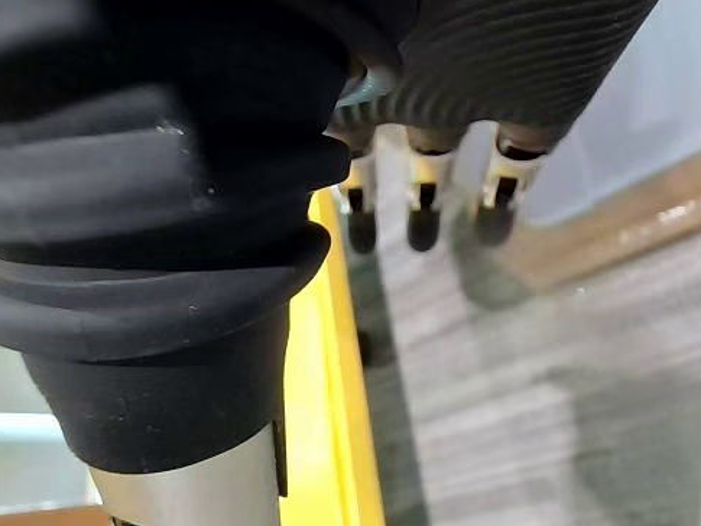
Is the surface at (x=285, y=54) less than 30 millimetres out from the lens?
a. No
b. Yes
a
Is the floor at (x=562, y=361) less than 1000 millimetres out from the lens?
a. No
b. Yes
b
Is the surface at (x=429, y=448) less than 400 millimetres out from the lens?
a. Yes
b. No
b
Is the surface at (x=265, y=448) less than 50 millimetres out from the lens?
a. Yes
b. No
b
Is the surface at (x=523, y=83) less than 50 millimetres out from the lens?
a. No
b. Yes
a
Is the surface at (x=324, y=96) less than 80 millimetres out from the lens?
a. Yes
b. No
a
